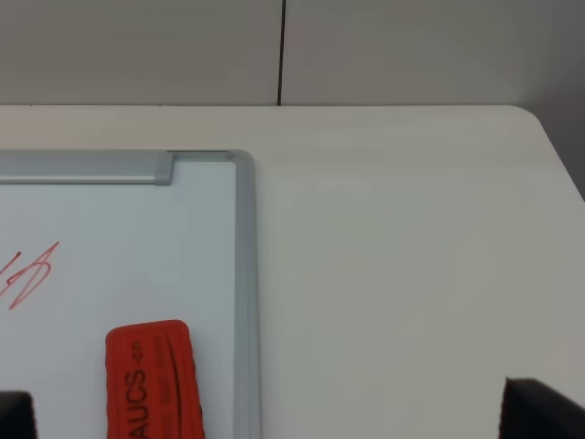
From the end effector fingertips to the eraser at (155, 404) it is 272 mm.
